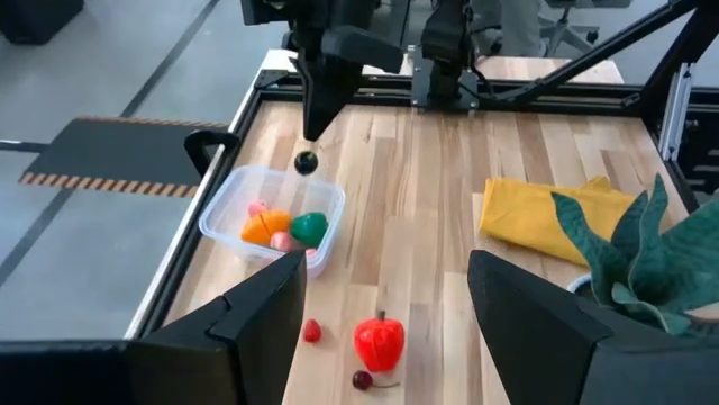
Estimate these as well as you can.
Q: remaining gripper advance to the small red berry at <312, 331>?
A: roughly 0.269 m
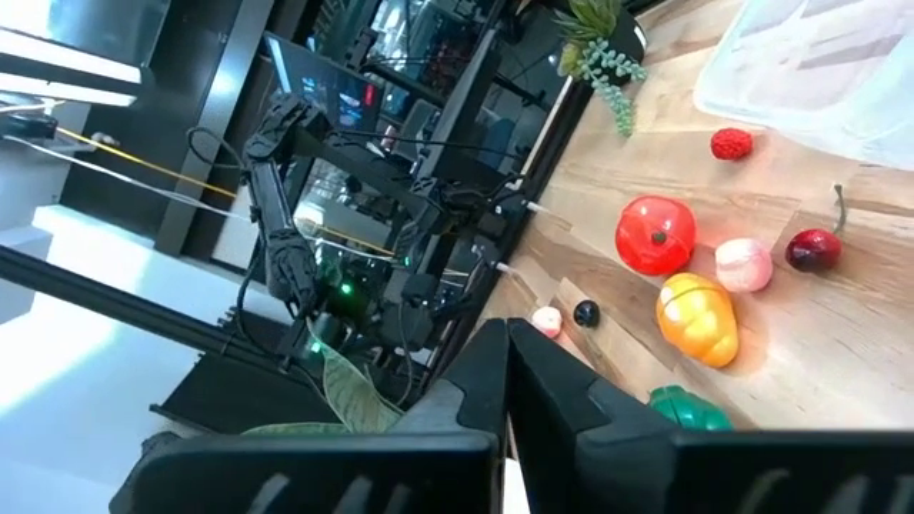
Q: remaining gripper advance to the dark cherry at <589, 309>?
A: roughly 0.287 m
